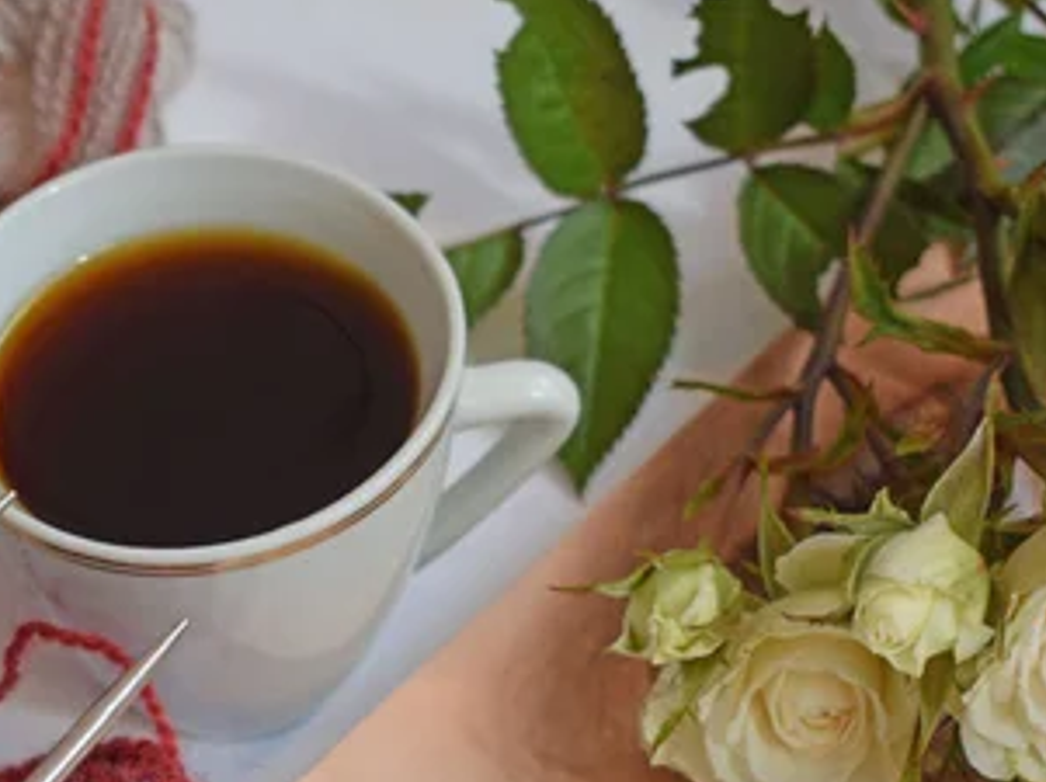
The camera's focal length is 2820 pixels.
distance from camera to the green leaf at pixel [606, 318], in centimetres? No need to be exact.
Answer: 47 cm
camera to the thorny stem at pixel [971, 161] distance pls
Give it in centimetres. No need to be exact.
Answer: 48 cm
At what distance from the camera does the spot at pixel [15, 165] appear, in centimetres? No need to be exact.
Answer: 48 cm
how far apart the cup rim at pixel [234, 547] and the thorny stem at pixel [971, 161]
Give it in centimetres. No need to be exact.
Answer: 16 cm
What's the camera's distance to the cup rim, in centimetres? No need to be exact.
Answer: 40 cm
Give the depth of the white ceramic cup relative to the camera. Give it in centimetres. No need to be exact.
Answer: 41 cm
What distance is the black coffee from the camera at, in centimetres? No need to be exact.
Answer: 45 cm
